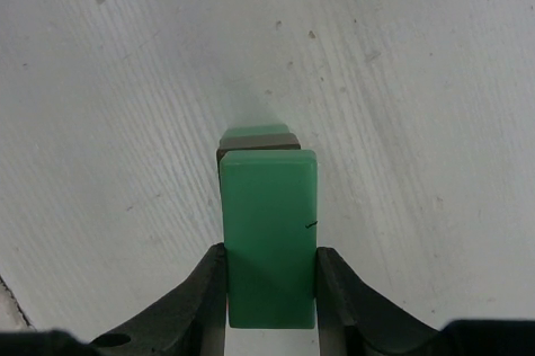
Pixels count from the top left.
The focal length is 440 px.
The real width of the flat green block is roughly 0.029 meters.
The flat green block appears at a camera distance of 0.141 meters.
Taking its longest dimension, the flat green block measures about 0.059 meters.
